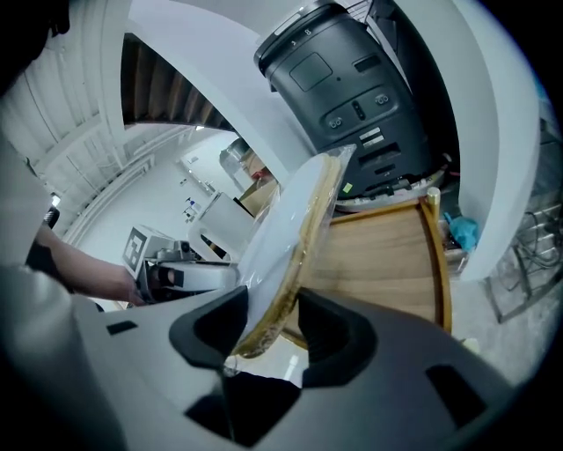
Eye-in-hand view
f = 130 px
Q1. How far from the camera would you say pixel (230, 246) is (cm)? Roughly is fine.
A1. About 37 centimeters.

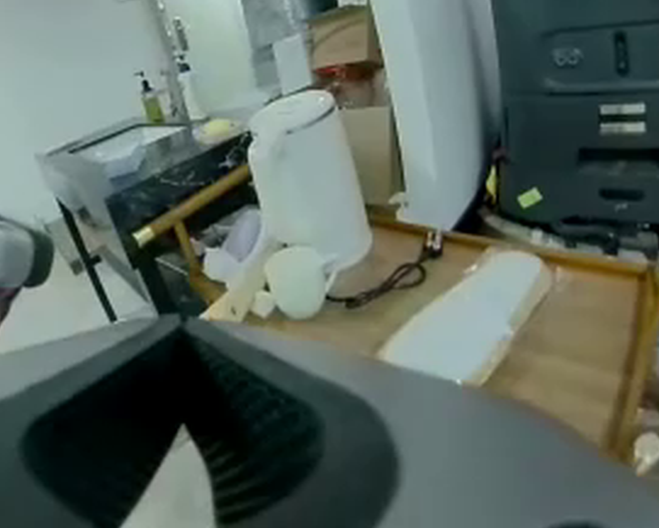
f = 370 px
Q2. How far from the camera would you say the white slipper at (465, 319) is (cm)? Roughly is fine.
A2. About 46 centimeters.

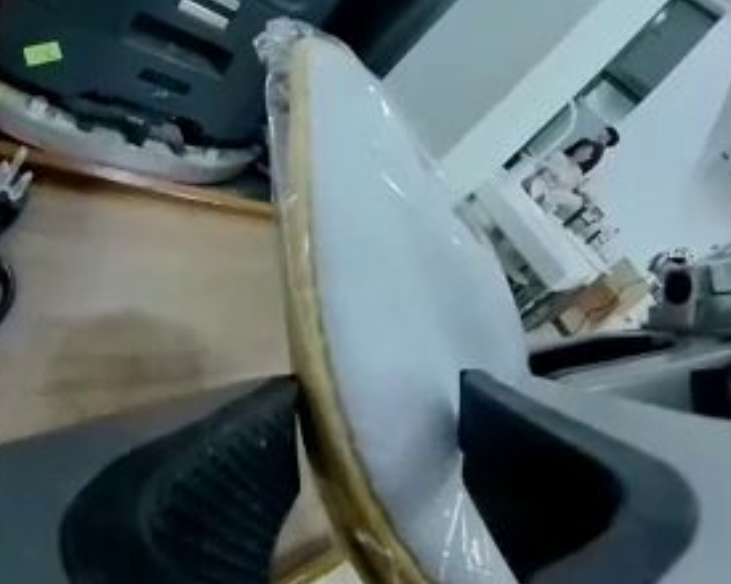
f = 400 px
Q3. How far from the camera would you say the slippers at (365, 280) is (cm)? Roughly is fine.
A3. About 11 centimeters.

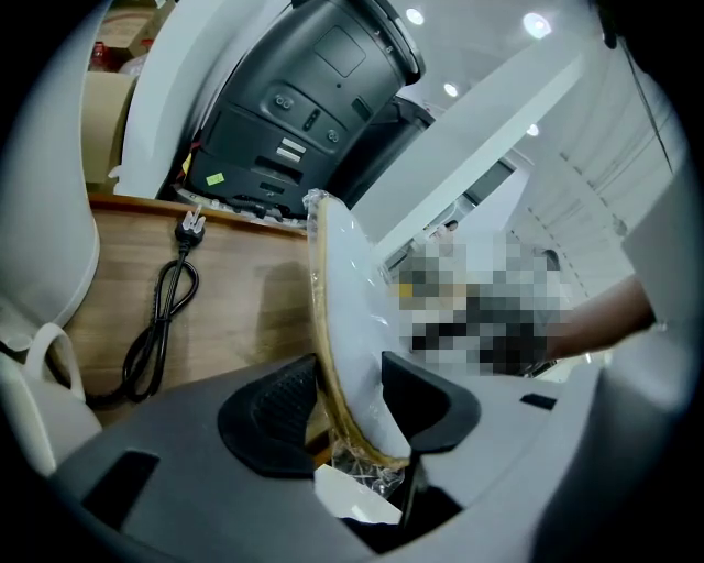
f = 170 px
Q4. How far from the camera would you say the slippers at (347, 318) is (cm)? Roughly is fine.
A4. About 11 centimeters.

